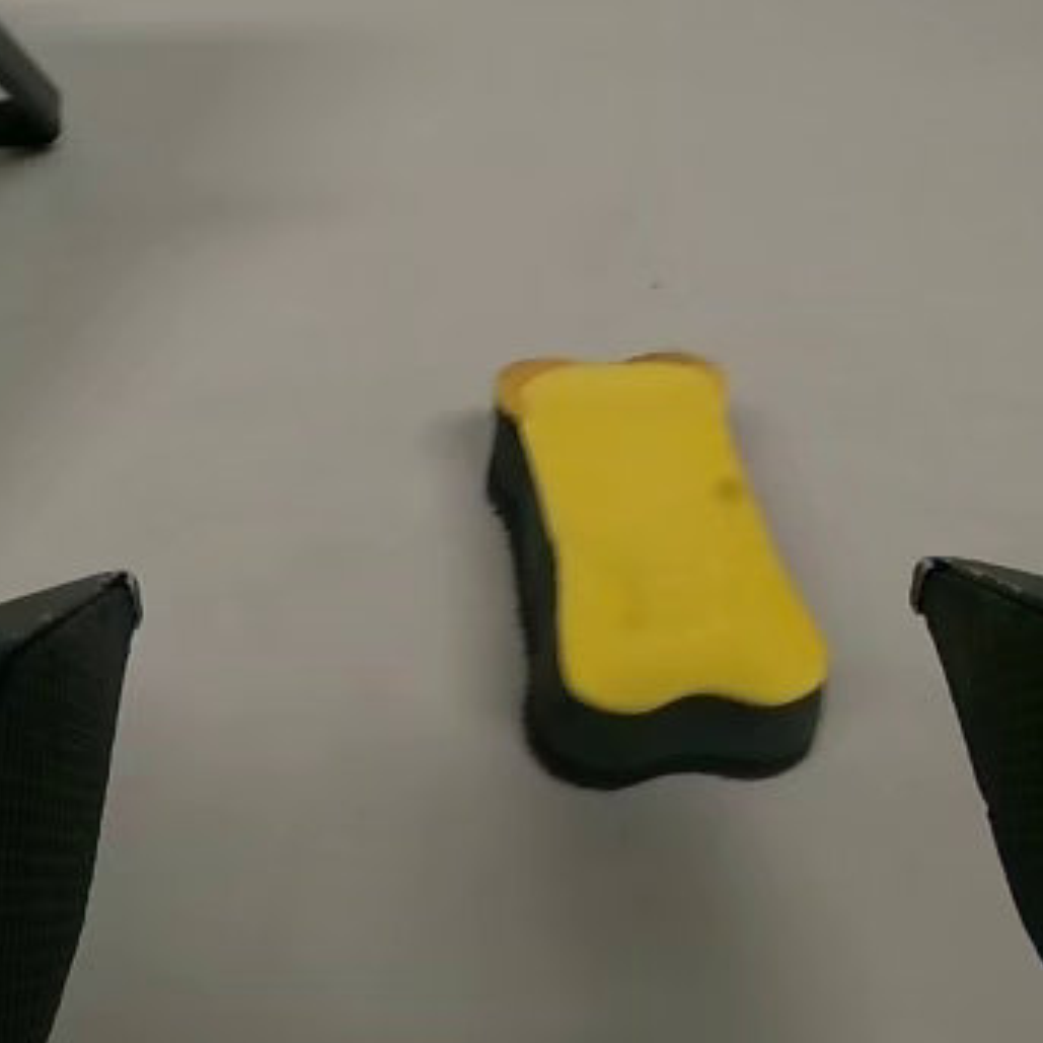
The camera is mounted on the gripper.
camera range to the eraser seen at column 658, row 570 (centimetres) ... 16
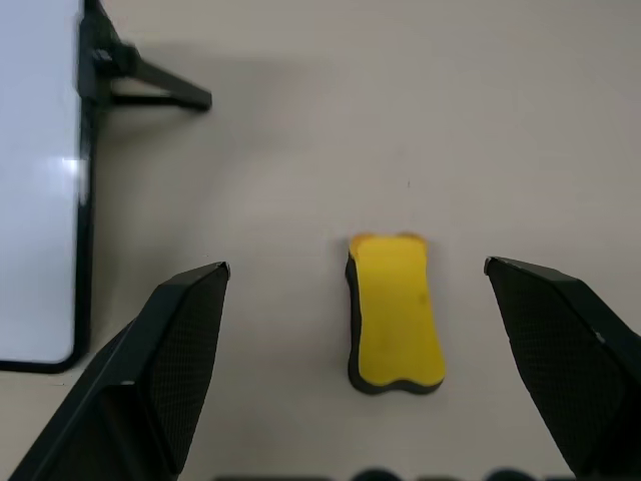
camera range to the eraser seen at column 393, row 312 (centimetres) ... 18
